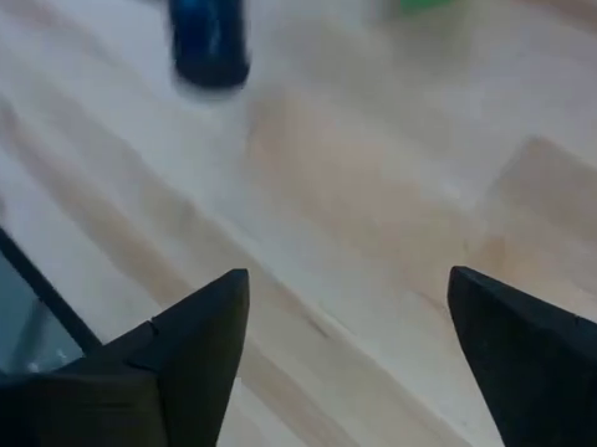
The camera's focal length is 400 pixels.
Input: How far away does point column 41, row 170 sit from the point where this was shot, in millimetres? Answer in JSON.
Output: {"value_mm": 329}
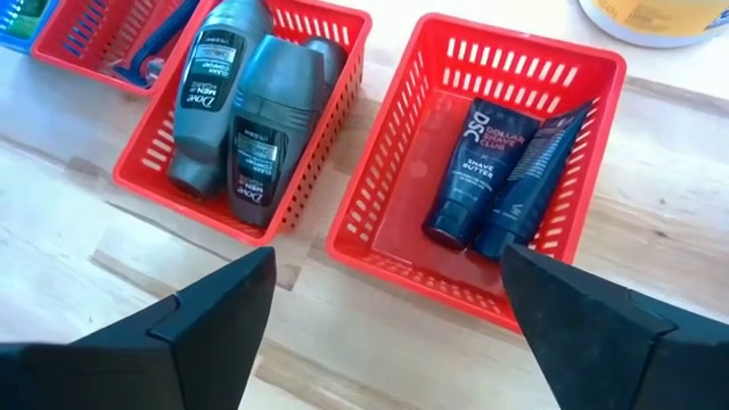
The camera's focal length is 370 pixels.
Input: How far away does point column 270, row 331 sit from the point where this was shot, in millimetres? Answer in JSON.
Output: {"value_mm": 242}
